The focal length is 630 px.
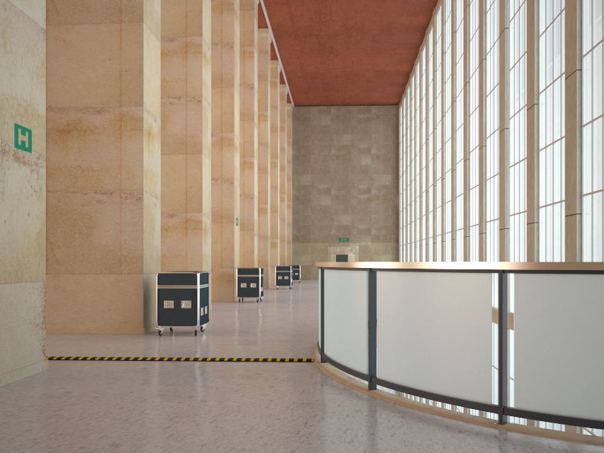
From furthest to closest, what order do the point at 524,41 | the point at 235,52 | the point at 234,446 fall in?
the point at 235,52
the point at 524,41
the point at 234,446

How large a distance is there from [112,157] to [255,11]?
76.9 feet

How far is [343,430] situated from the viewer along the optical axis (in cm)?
646

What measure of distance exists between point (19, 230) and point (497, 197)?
719 inches

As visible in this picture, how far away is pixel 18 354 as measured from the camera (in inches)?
371

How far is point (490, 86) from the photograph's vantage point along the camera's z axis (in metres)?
24.8

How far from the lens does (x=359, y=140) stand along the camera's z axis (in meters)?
62.9

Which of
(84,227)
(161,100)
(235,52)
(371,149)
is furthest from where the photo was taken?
(371,149)

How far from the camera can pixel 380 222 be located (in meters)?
62.3

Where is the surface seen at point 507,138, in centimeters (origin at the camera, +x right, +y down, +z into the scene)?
(719, -306, 2203)

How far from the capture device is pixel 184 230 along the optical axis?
22180 millimetres

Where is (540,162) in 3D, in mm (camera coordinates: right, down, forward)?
(7029, -1873, 18529)

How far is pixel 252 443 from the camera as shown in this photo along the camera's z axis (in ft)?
19.7

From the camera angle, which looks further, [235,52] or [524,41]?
[235,52]

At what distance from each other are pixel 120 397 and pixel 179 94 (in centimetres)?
1602

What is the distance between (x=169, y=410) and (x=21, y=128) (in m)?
5.11

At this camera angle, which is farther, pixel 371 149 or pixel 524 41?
pixel 371 149

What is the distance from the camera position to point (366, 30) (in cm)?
4283

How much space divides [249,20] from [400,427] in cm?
3266

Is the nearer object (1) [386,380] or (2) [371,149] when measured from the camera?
(1) [386,380]

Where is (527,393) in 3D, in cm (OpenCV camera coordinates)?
(237, 175, 646)

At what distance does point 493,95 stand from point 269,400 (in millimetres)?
19691

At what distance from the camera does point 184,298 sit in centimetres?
1492
